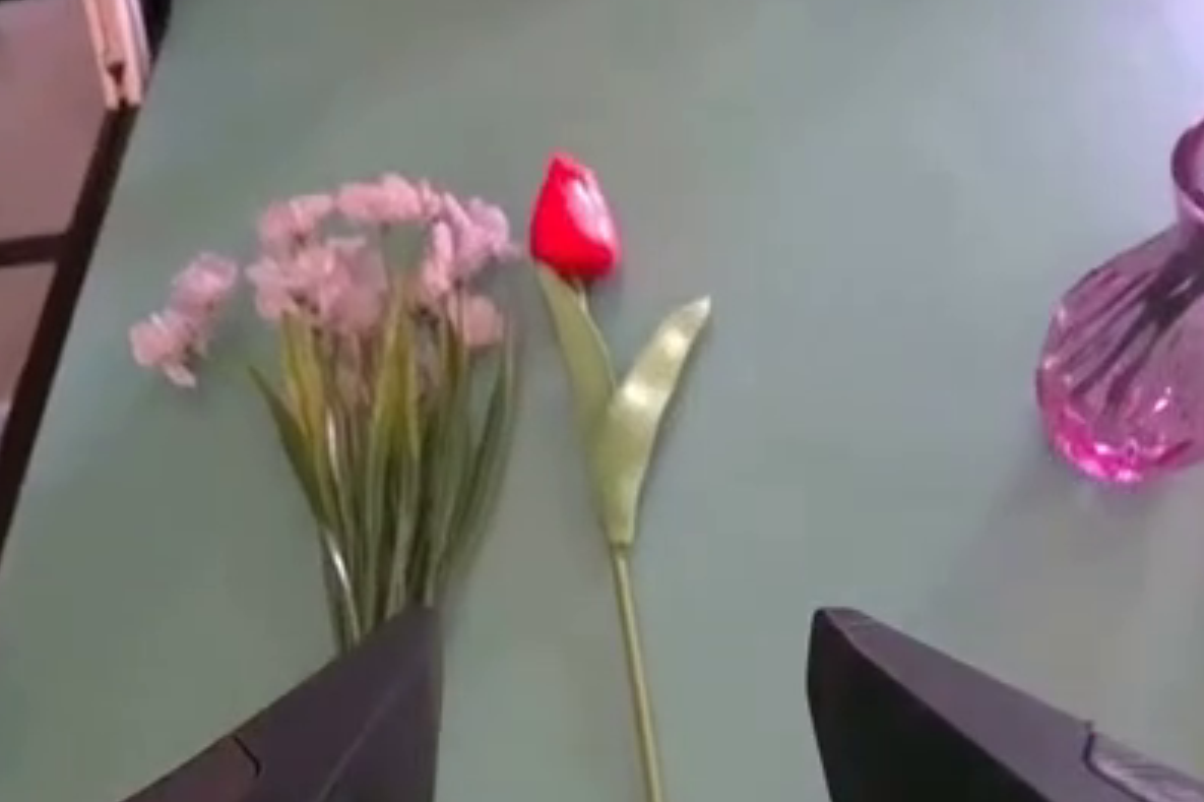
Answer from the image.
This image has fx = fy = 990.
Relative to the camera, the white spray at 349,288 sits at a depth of 35.2 cm.
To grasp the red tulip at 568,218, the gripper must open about 3.0 cm.
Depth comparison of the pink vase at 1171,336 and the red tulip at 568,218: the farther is the red tulip.
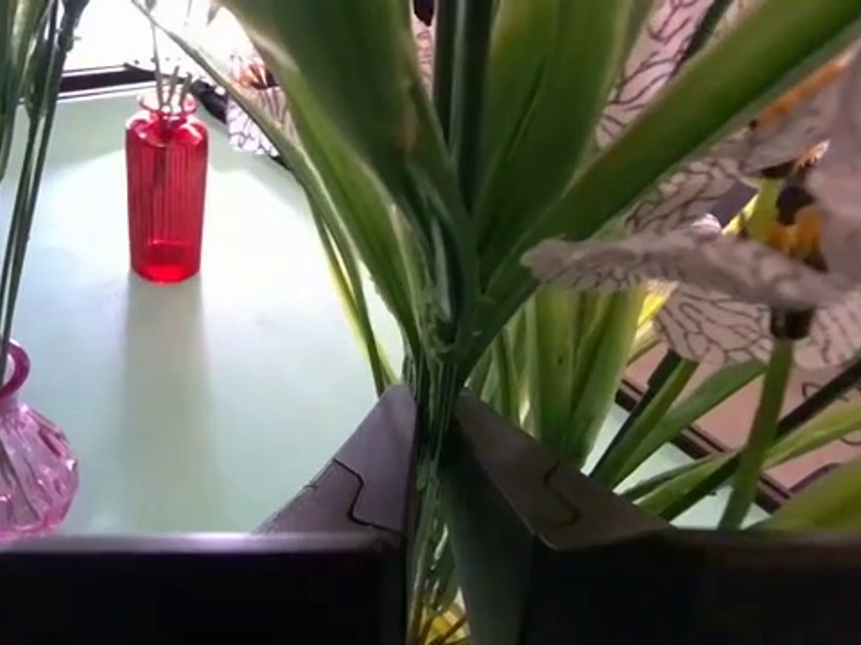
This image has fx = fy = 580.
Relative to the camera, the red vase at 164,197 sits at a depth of 39.9 cm.
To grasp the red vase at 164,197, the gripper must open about 5.1 cm.
